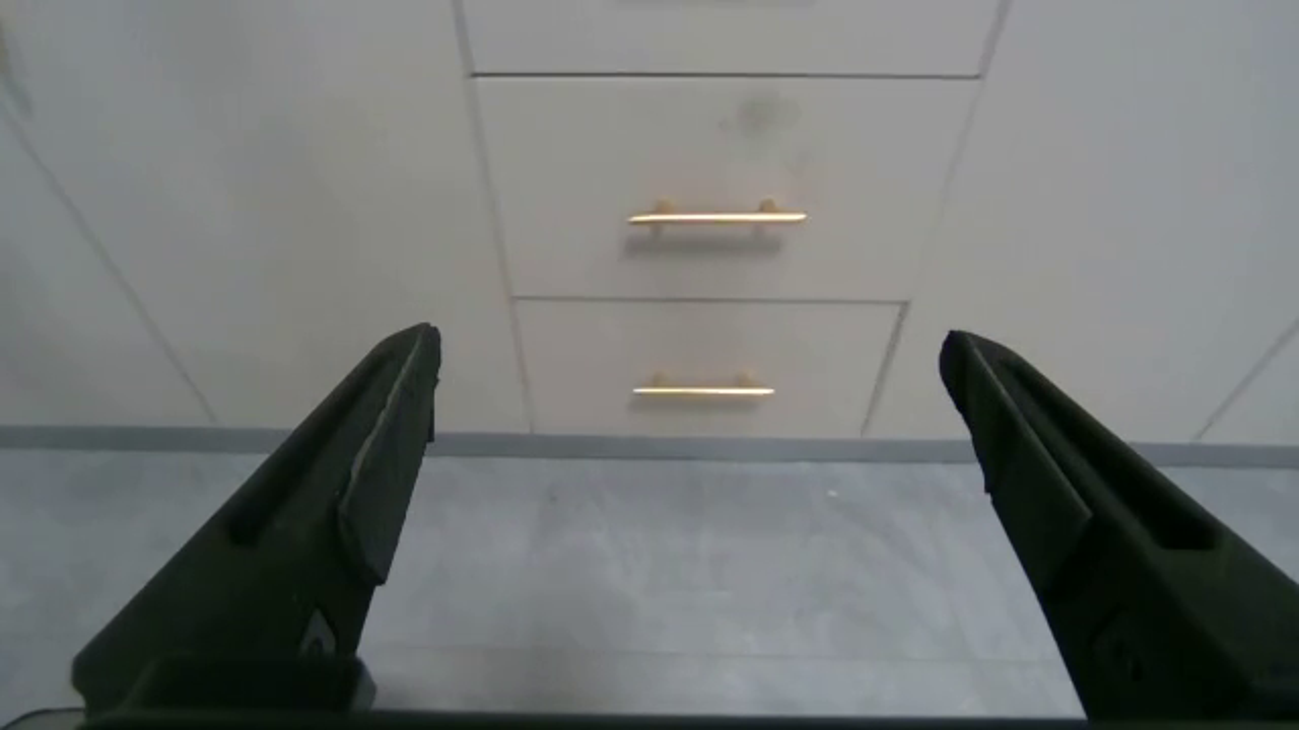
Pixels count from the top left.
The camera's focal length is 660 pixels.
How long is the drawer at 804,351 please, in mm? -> The overall length of the drawer at 804,351 works out to 433 millimetres.
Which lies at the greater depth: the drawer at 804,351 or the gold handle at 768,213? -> Of the pair the drawer at 804,351 and the gold handle at 768,213, the one farther out is the drawer.
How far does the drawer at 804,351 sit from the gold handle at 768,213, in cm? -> The gold handle at 768,213 and the drawer at 804,351 sit about 21.2 centimetres from each other.
